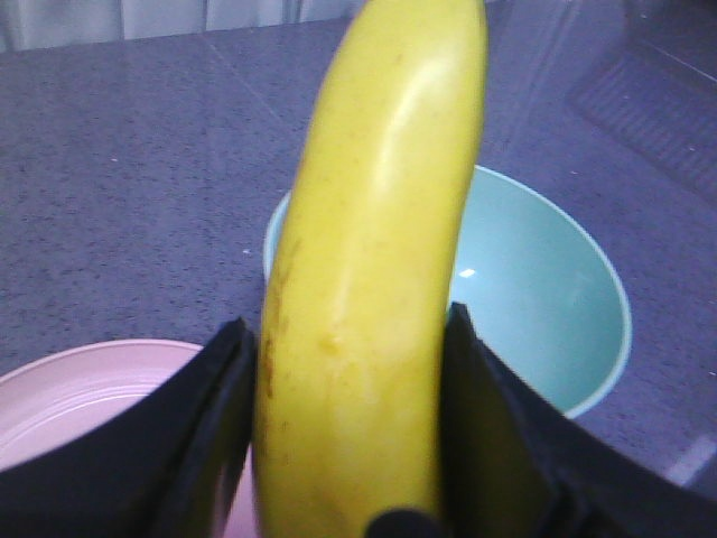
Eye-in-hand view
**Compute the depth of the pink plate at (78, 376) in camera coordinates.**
295 millimeters

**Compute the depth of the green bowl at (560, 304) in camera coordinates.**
338 millimeters

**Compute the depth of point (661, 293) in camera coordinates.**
459 millimeters

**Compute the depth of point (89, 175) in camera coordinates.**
435 millimeters

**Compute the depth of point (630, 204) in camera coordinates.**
545 millimeters

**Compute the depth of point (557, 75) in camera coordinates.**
736 millimeters

